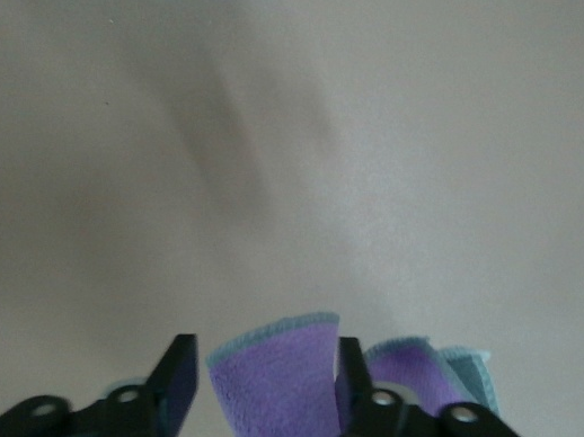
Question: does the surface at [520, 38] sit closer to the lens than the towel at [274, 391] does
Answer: No.

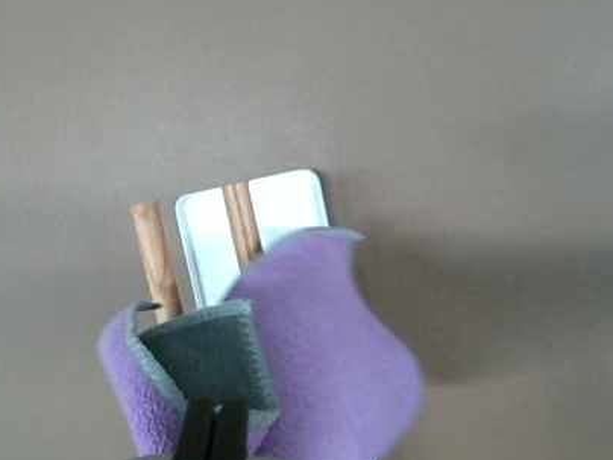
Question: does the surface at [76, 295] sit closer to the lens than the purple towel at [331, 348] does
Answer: No.

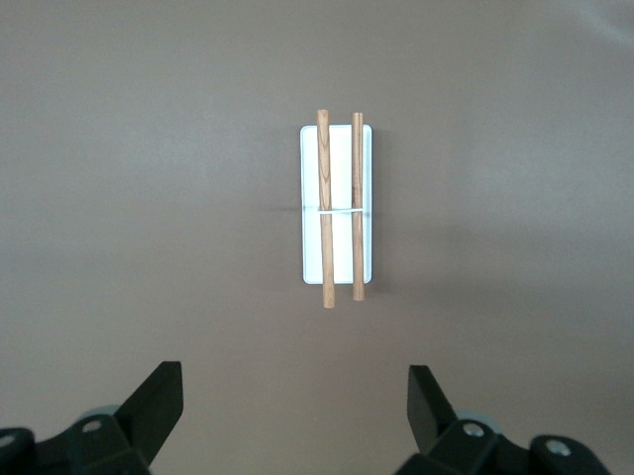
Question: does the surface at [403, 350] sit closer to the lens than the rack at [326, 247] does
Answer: No.

